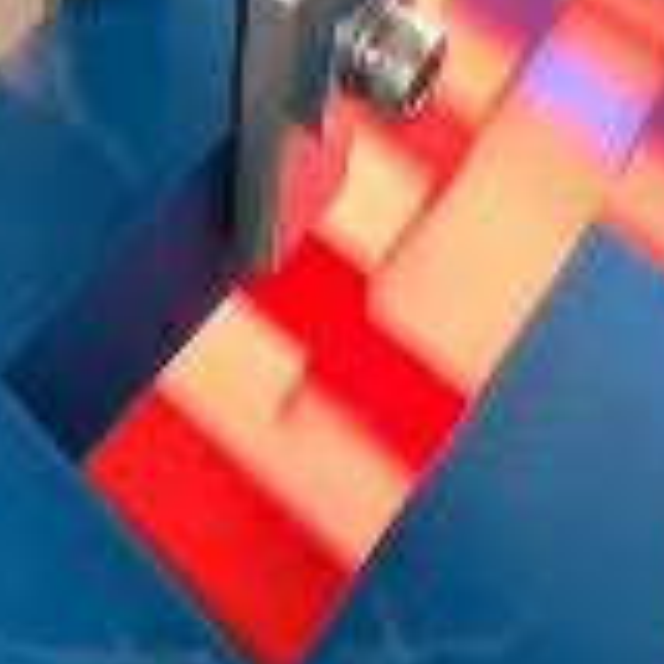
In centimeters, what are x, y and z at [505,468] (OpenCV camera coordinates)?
(2.0, 1.2, 11.9)

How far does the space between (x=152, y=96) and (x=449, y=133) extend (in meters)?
0.191

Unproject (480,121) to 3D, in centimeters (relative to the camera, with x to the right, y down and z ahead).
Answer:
(4.5, -4.9, 31.4)

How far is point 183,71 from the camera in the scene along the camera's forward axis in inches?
5.56

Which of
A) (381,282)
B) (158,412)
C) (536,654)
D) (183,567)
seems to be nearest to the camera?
(536,654)

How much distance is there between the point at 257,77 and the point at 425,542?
1.89 inches

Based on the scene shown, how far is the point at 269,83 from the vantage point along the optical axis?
12.4 centimetres

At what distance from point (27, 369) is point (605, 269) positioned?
0.076 metres

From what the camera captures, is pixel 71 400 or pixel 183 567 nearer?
pixel 71 400

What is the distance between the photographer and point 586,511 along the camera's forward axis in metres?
0.118

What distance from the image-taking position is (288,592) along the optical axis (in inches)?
9.27

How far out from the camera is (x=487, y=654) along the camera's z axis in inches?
4.23

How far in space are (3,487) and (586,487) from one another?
67mm

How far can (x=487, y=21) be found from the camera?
336 mm

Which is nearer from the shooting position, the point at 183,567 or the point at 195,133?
the point at 195,133

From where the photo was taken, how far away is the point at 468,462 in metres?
0.118

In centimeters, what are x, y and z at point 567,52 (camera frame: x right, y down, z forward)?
(8.0, -7.3, 35.9)

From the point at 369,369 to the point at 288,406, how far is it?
47 millimetres

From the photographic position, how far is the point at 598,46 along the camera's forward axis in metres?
0.366

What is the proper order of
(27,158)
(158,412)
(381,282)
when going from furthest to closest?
(381,282) → (158,412) → (27,158)

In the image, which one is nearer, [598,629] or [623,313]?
[598,629]

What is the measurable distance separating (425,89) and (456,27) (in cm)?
21.0

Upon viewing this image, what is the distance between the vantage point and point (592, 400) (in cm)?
12.6
